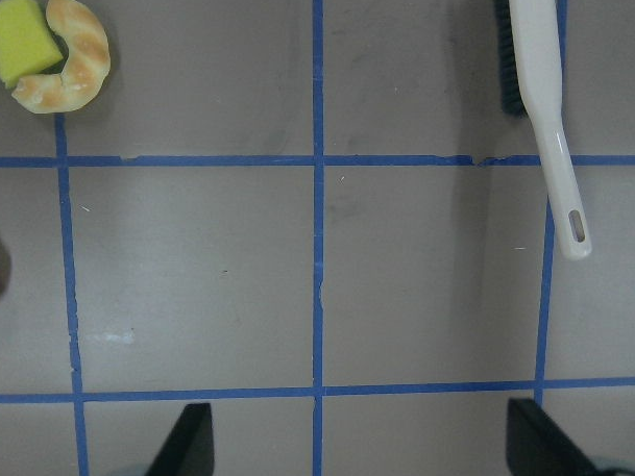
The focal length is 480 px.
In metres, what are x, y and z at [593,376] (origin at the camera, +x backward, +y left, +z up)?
(-0.522, -0.302, -0.152)

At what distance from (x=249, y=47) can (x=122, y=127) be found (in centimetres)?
14.4

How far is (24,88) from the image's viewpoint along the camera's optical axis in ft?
1.39

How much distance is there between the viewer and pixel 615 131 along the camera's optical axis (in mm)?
483

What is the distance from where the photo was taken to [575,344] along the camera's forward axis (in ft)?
1.69

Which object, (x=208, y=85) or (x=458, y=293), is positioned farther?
(x=458, y=293)

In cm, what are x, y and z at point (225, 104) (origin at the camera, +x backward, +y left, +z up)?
(-46.3, 8.8, 12.8)

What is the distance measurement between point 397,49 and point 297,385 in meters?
0.35

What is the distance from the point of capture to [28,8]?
1.415 feet

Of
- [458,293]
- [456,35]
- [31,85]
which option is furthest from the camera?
[458,293]

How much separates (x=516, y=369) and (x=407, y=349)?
12.3 cm

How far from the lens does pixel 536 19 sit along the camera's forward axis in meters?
0.41

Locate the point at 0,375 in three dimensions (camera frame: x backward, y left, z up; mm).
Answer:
(-492, 321, -140)

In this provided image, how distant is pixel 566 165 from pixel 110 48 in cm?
43.1

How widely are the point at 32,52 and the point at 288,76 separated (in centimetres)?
22.9

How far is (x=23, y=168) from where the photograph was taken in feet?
1.52

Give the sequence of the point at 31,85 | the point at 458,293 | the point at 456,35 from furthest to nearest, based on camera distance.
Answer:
the point at 458,293 > the point at 456,35 > the point at 31,85

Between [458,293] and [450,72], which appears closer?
[450,72]

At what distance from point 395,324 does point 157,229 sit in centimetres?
25.9

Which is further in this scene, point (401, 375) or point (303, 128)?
point (401, 375)

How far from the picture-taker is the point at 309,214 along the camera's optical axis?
1.580 ft

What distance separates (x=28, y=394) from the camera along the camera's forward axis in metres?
0.50

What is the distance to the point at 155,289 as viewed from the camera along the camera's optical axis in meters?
0.49
